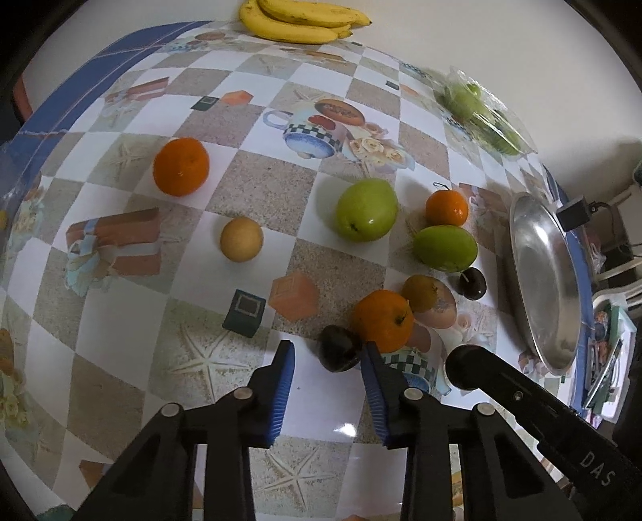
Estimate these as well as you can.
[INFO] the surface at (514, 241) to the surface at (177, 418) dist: 27.5cm
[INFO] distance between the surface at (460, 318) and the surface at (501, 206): 17.9cm
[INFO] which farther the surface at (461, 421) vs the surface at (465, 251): the surface at (465, 251)
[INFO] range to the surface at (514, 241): 18.4cm
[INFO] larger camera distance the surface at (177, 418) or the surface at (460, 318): the surface at (460, 318)
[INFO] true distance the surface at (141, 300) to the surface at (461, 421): 17.1cm
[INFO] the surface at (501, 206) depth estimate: 24.3cm
